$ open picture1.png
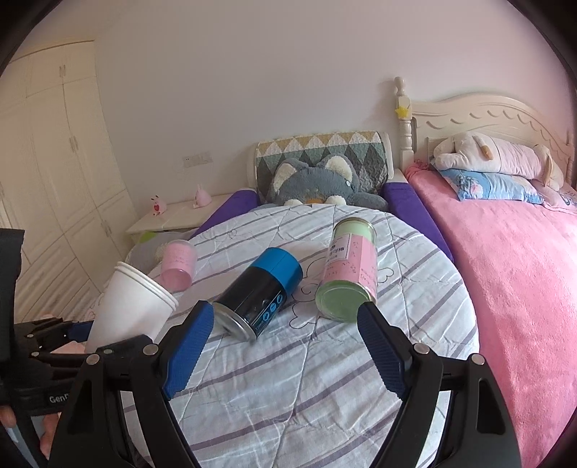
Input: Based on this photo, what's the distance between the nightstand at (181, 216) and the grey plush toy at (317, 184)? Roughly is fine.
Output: Around 92 cm
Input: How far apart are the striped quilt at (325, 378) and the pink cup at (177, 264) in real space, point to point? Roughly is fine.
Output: Around 27 cm
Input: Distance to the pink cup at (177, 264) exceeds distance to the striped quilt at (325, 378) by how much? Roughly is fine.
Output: Around 14 cm
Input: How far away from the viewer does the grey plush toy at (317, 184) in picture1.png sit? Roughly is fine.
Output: Around 92 cm
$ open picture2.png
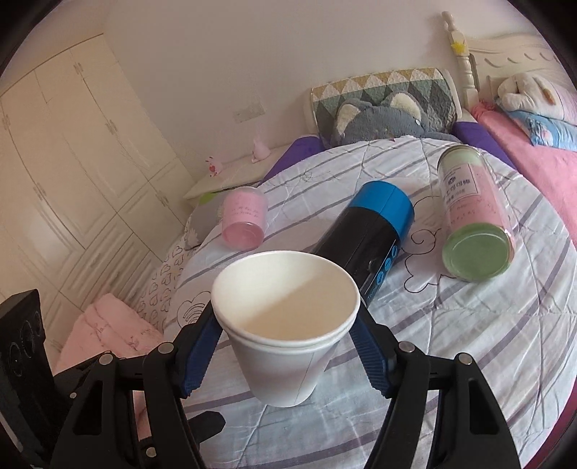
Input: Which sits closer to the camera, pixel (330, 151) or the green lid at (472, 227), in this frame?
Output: The green lid at (472, 227)
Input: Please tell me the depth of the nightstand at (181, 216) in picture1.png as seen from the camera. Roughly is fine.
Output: Around 134 cm
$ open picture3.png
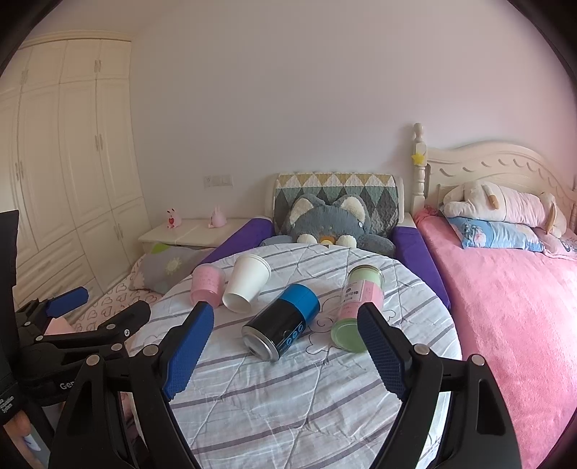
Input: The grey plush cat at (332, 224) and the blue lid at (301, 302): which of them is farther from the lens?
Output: The grey plush cat
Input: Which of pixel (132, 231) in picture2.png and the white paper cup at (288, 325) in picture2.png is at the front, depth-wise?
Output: The white paper cup at (288, 325) in picture2.png
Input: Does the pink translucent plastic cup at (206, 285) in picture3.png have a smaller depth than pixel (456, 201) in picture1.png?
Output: Yes
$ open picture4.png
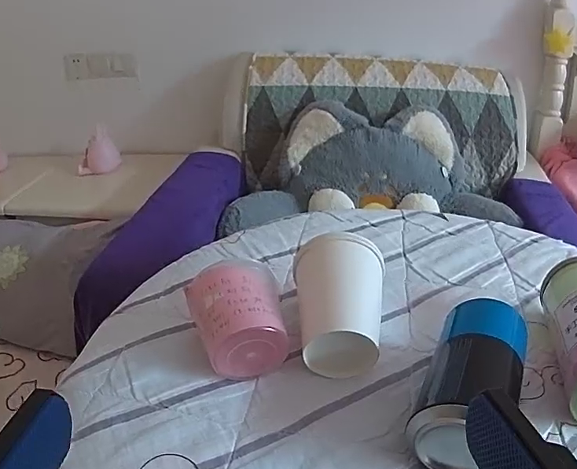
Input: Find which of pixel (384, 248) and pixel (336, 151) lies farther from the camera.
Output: Pixel (336, 151)
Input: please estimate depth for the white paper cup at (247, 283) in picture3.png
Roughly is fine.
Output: Around 37 cm
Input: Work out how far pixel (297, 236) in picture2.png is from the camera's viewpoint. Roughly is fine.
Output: Around 28 cm
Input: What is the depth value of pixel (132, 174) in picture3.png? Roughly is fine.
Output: Around 164 cm
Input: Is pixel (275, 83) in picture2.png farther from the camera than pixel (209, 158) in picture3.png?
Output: No
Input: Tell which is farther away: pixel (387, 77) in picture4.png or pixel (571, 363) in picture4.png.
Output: Pixel (387, 77) in picture4.png
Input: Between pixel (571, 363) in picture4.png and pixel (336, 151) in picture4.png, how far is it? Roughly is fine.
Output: Around 78 cm
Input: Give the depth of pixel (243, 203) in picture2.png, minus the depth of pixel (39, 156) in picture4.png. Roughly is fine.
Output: -120 cm
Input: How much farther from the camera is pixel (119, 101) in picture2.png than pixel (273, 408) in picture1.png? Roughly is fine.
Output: 104 cm
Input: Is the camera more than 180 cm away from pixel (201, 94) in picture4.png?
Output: No
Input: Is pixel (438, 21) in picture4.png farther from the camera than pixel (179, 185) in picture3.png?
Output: No
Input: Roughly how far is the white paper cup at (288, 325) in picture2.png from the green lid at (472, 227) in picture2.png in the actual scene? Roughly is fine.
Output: Around 14 cm
